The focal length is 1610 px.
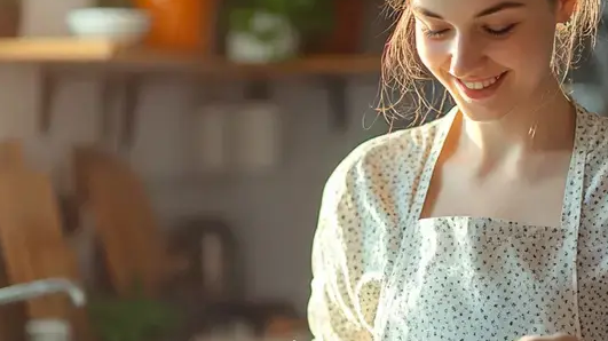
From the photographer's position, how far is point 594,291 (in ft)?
5.88

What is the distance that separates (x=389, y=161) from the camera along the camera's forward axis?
1978 mm

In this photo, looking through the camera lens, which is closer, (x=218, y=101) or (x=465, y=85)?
(x=465, y=85)

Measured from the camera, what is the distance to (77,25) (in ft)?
10.7

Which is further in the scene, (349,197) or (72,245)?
(72,245)

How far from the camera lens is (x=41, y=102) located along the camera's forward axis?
11.6 ft

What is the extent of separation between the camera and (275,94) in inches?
163

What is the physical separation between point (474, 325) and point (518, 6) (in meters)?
0.37

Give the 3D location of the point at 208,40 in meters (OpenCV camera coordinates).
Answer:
(-0.21, -0.29, 3.60)

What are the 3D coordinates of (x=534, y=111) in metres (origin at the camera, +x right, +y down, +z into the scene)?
(0.27, -0.07, 1.91)

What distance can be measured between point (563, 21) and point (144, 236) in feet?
6.79

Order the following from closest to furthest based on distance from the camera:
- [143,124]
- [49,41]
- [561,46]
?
1. [561,46]
2. [49,41]
3. [143,124]

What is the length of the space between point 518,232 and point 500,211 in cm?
5

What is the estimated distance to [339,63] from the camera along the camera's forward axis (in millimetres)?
3822

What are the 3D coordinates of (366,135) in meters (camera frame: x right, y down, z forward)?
(0.16, -0.09, 4.05)

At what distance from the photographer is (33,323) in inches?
131

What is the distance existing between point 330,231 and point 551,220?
0.28 meters

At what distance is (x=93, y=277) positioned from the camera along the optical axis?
12.1 feet

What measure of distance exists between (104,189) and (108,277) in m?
0.20

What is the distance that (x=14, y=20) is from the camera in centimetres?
333

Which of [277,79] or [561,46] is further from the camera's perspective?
[277,79]

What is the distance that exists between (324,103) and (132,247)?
674 mm

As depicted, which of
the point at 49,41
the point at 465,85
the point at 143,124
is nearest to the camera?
the point at 465,85
